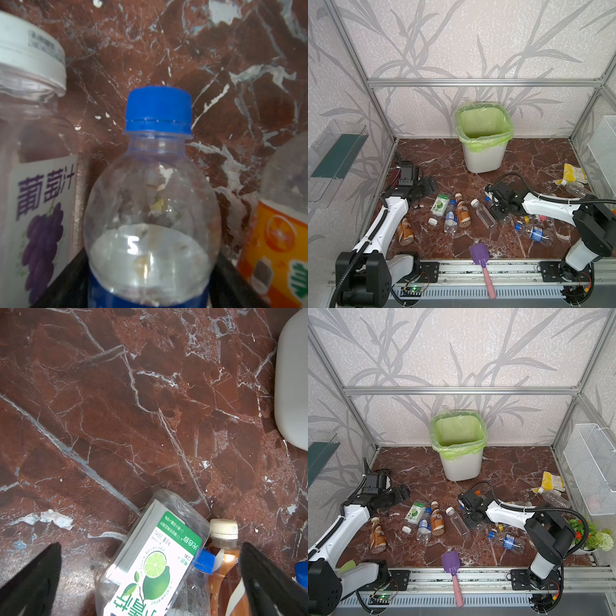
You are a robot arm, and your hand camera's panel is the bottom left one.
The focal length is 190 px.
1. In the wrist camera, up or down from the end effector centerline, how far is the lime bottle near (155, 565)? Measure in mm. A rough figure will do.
down by 85 mm
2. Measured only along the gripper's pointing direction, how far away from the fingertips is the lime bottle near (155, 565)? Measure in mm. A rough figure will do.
51 mm
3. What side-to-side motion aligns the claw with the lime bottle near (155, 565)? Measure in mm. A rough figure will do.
right by 7 mm
